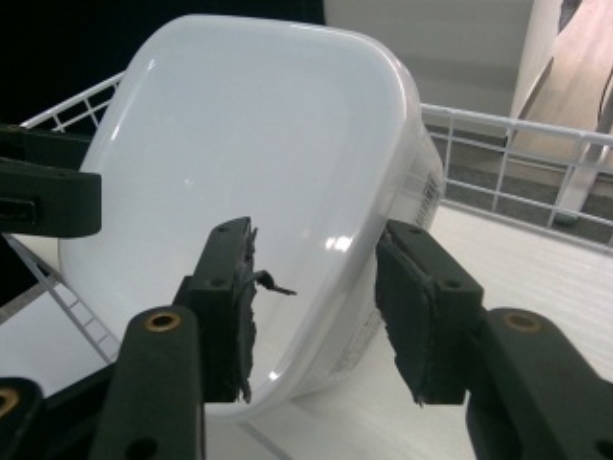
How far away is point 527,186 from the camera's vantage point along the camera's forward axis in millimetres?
1475

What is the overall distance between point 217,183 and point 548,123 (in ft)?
6.26

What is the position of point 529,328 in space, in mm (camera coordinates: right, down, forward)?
(34, 15, 66)

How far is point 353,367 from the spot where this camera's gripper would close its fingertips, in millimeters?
67

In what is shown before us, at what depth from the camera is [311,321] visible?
0.12m

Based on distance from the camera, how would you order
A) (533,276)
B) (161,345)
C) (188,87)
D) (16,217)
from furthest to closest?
(533,276) > (188,87) > (16,217) > (161,345)

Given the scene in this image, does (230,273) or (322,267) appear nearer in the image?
(230,273)

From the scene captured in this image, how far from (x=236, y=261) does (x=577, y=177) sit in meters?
1.65

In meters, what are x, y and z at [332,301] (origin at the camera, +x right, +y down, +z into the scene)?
(0.007, 0.020, 0.115)

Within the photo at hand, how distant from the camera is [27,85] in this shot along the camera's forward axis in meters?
0.94

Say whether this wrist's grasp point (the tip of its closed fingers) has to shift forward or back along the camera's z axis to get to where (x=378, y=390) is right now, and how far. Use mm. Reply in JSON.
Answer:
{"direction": "forward", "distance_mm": 43}

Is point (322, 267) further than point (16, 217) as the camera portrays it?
No

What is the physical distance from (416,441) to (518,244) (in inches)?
4.22

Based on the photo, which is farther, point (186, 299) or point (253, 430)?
point (253, 430)

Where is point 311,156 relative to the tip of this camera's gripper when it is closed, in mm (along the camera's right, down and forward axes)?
(0, -28, 12)

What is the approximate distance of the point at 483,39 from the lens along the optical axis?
140.3 centimetres

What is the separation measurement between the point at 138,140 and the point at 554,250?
7.49 inches

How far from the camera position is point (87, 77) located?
104.3 cm

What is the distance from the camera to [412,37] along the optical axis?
1.53 metres

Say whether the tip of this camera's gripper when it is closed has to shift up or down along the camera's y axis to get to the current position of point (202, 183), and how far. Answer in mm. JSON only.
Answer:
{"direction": "up", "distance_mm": 24}

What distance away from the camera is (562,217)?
1327mm

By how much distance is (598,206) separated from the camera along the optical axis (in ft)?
4.57

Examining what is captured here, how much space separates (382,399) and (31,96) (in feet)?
3.69

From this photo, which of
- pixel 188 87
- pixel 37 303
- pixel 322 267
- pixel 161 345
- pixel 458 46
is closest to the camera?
pixel 161 345

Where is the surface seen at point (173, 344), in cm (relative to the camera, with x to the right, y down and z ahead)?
(-2.0, 1.7, 6.0)

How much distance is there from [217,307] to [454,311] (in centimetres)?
4.0

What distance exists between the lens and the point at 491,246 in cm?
20.2
